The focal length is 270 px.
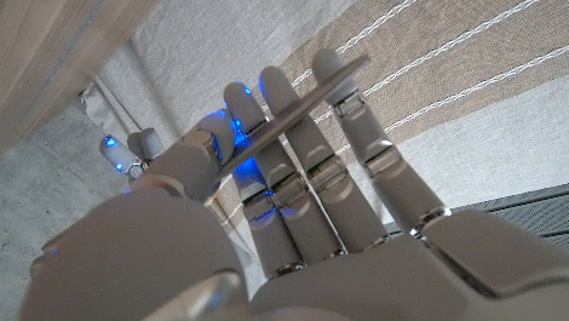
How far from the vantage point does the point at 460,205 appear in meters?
0.77

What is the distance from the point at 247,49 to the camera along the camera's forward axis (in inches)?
25.72

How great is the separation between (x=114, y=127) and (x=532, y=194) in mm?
1894

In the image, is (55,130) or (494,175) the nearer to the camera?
(494,175)

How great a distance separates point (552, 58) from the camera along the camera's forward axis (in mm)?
516

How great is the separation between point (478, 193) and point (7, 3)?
0.94m

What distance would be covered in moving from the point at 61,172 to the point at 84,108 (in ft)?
0.63

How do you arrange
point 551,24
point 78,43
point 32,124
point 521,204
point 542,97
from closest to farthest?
point 78,43
point 551,24
point 542,97
point 32,124
point 521,204

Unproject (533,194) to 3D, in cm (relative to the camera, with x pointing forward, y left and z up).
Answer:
(133.4, -129.0, -16.3)

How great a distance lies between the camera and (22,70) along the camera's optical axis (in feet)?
1.23

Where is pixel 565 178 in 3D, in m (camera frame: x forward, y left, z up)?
(0.647, -0.708, -0.043)

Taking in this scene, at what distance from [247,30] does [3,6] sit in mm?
445

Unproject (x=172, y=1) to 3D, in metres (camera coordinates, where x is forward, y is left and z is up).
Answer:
(0.630, 0.242, 0.314)

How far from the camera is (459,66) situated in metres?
0.56

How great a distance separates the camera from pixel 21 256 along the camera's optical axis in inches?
26.26

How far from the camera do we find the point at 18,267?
0.66m

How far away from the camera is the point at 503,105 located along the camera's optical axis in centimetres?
58.6

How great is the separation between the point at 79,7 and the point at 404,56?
54.9 centimetres

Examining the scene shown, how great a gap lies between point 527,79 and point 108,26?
0.80 m

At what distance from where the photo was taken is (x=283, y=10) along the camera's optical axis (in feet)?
1.93

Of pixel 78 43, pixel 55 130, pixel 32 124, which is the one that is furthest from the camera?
pixel 55 130

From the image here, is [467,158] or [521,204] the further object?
[521,204]

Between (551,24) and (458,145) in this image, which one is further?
(458,145)
